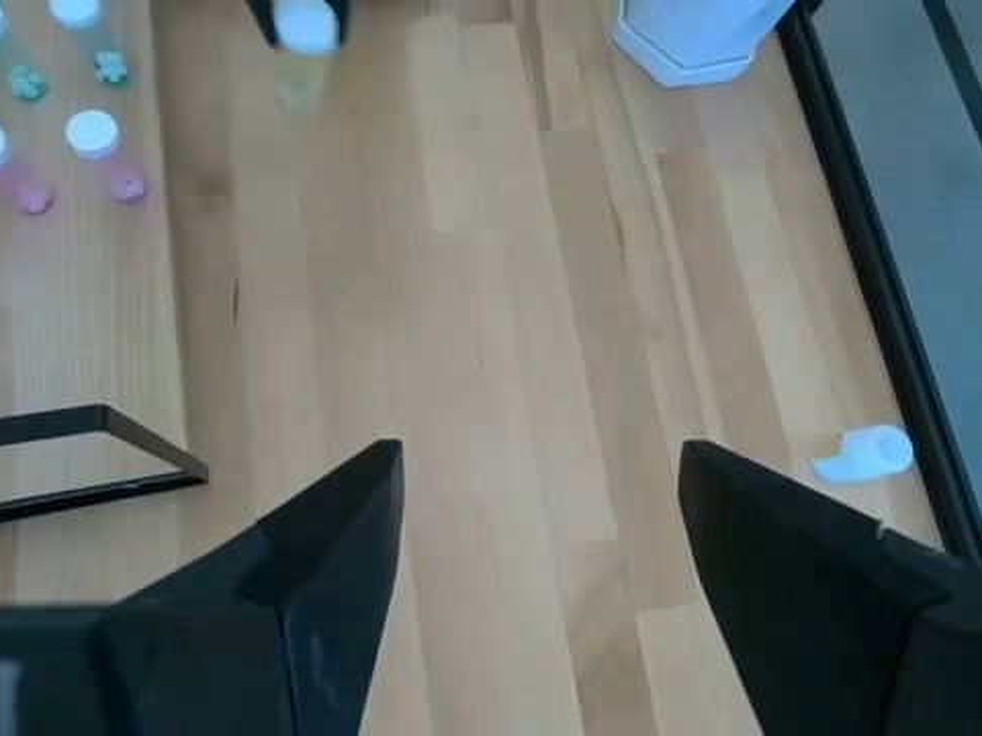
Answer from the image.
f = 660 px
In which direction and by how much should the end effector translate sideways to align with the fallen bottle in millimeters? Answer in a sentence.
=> I need to move sideways to line up with the fallen bottle, and the move is 250 millimeters to the right.
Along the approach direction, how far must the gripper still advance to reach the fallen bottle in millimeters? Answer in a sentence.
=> In the pointing direction, the distance still to close between the jaws and the fallen bottle is 289 millimeters.
